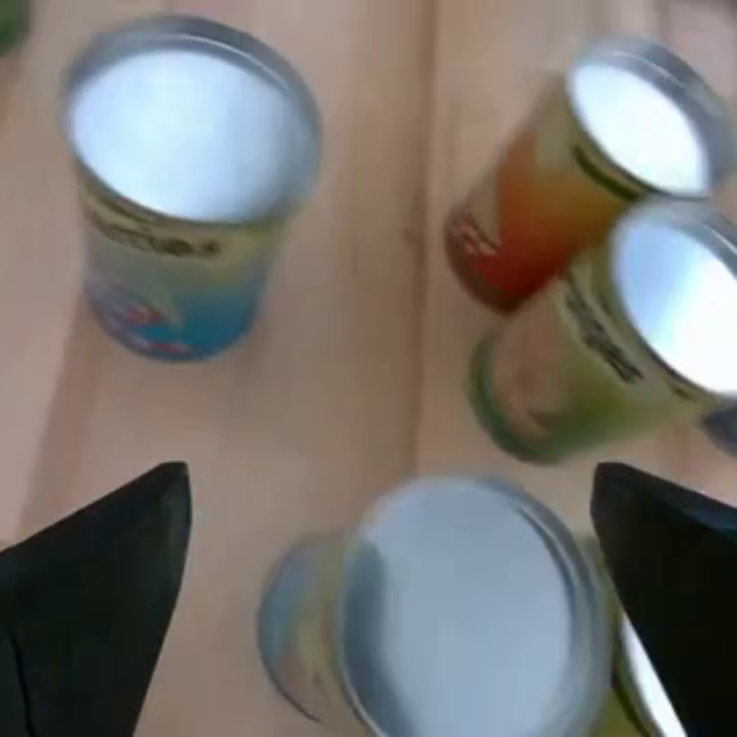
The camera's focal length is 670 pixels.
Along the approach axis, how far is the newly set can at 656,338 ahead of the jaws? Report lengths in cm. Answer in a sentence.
That'd be 9.0 cm.
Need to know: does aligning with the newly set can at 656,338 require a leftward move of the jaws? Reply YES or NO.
NO
